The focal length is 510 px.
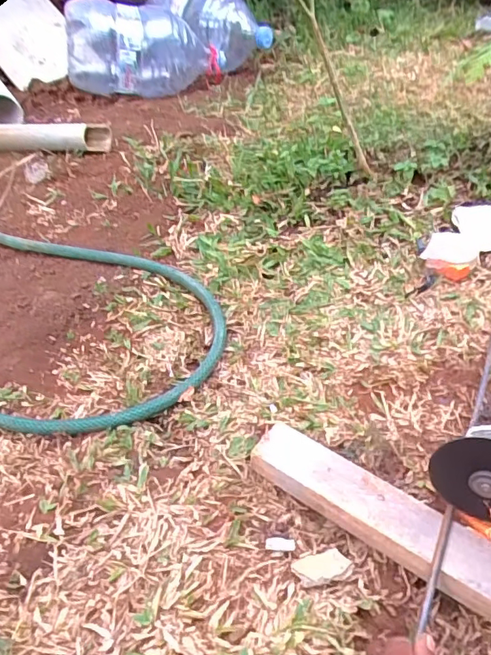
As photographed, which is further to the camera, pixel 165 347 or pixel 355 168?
pixel 355 168

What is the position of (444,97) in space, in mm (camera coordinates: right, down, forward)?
(555, -641, 1466)

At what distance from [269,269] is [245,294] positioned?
7.3 cm

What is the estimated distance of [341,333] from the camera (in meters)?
0.757

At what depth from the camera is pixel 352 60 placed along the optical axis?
179.6 centimetres

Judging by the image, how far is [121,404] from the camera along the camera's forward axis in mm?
692

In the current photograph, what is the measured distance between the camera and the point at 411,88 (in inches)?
62.26

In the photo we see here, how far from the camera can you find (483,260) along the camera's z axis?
820mm

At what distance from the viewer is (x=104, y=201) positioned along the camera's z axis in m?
1.113

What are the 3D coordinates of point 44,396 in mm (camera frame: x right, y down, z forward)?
(-286, 99, 719)

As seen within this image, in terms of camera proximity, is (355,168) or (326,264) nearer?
(326,264)

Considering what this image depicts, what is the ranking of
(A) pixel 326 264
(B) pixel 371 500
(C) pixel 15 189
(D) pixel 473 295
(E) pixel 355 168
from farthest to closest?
(C) pixel 15 189
(E) pixel 355 168
(A) pixel 326 264
(D) pixel 473 295
(B) pixel 371 500

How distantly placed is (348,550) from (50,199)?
992mm

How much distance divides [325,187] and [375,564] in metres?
0.705

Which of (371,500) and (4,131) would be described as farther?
(4,131)

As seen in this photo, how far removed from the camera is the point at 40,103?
65.78 inches

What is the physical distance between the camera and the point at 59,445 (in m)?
0.657

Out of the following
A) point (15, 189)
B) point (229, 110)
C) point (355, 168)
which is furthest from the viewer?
point (229, 110)

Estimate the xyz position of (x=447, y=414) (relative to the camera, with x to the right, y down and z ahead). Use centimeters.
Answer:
(25.2, 10.9, 63.8)

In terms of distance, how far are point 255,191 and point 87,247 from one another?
35.0 cm

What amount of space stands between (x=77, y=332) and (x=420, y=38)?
1895mm

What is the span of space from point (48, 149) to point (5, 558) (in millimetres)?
1067

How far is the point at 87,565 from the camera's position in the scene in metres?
0.533
